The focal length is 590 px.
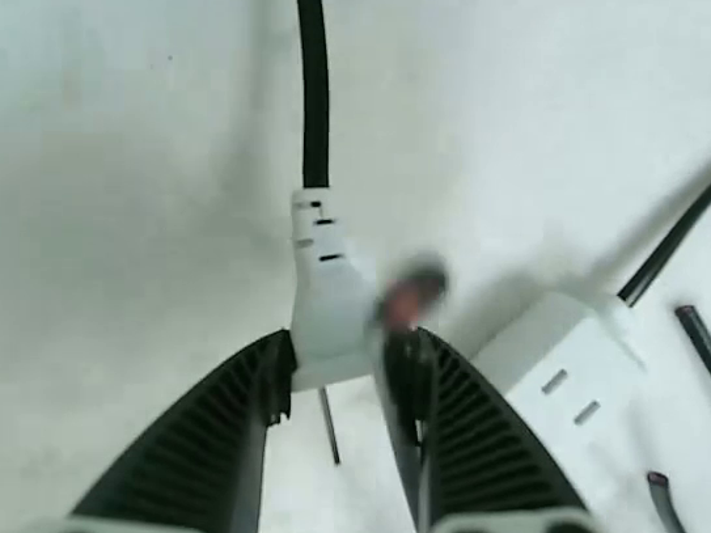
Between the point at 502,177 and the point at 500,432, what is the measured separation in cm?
6.4

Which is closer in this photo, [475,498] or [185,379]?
[475,498]

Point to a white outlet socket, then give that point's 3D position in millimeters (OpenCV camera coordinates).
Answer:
(562, 367), at (45, 22, 128)

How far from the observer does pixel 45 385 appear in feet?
0.450

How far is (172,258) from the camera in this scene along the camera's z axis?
0.438ft

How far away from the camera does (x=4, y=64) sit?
12.1 cm

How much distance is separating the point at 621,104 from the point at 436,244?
0.173 feet

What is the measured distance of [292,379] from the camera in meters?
0.123

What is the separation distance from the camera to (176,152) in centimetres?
12.8

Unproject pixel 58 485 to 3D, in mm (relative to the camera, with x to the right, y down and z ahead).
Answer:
(-72, 53, 144)

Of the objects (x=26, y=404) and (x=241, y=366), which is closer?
(x=241, y=366)

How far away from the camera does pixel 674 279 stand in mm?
148

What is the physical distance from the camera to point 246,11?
123 mm

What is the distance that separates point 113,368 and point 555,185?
0.112 meters

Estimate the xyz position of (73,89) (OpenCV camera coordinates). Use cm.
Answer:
(-5.7, -3.6, 12.3)

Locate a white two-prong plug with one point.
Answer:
(329, 292)

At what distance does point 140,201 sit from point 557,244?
96mm

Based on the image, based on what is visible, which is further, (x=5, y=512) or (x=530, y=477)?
(x=5, y=512)

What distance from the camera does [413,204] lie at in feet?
0.447
